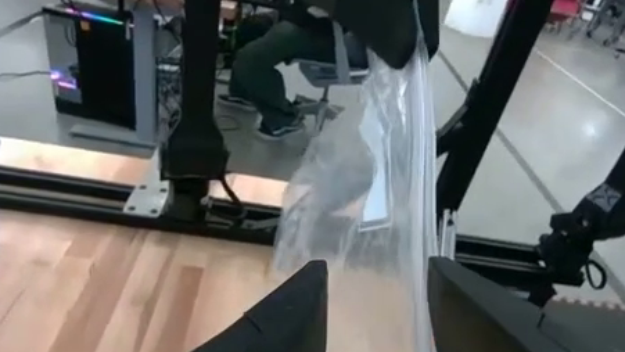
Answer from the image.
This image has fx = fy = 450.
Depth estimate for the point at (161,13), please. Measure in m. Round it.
1.9 m
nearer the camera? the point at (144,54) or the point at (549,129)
The point at (144,54)
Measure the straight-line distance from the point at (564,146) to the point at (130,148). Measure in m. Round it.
3.1 m
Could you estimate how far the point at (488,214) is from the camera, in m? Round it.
2.4 m
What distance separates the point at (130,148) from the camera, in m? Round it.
2.2 m
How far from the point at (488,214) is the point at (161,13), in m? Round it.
1.9 m
